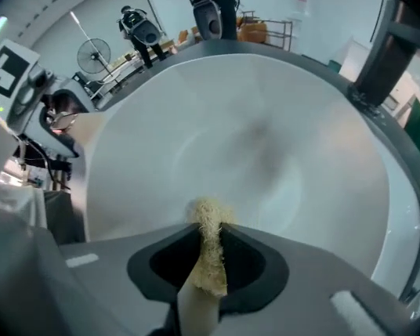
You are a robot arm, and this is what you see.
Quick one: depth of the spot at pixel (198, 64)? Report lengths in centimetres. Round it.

13 cm

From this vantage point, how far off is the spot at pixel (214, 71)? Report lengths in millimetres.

141 mm

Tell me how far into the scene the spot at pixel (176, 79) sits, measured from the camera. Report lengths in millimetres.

140 mm

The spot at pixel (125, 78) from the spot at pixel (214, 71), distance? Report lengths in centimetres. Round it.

382 cm

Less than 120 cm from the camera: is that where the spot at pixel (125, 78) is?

Nope

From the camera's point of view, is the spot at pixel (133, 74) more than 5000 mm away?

Nope

